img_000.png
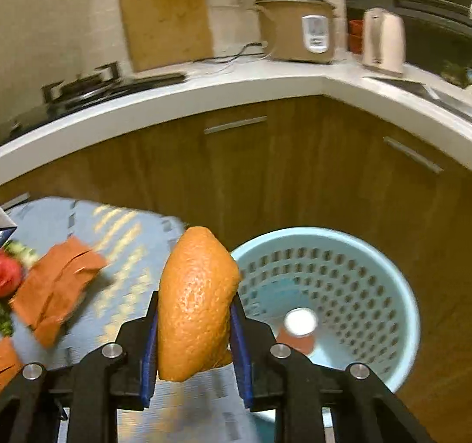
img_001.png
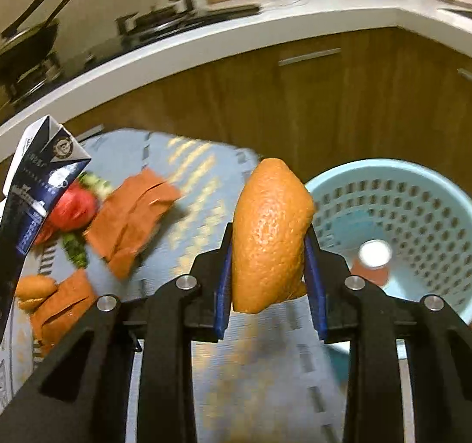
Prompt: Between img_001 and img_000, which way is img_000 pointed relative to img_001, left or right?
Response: Right.

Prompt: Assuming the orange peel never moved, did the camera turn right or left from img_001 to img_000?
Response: Right.

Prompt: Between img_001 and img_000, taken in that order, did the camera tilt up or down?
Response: Up.

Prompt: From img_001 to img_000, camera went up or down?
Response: Up.

